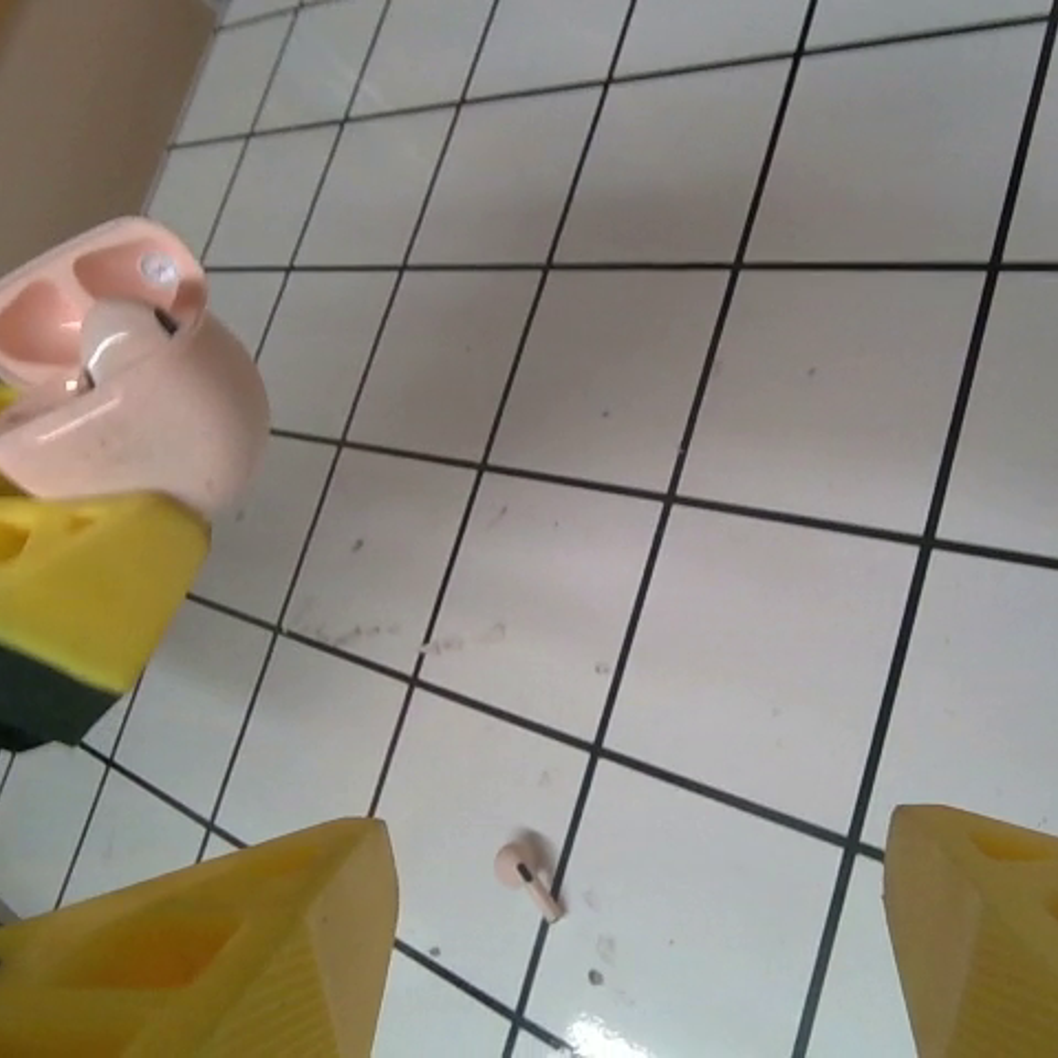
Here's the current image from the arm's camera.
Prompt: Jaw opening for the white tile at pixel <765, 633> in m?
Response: ~0.092 m

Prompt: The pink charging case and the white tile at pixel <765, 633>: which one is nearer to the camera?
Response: the pink charging case

